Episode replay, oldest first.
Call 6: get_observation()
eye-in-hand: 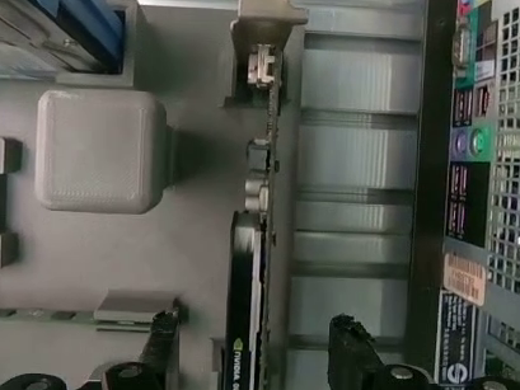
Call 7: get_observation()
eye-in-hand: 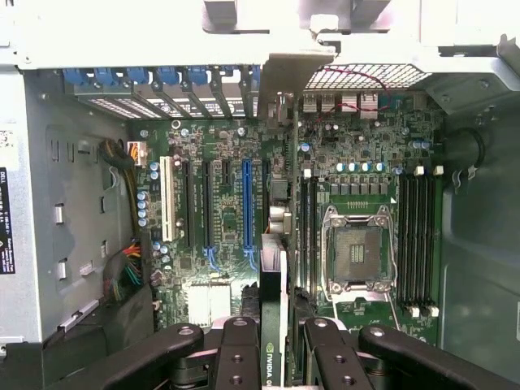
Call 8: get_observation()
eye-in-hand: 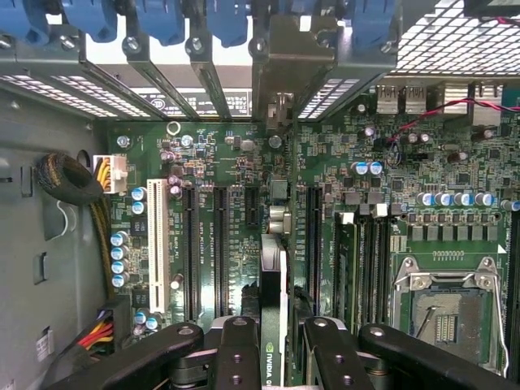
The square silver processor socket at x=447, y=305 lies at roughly 22.1 cm from the camera.
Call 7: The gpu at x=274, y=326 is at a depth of 12.5 cm.
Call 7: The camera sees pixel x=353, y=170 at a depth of 32.8 cm.
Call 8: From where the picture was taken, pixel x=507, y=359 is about 22.3 cm away.
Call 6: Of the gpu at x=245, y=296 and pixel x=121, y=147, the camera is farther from the gpu at x=245, y=296.
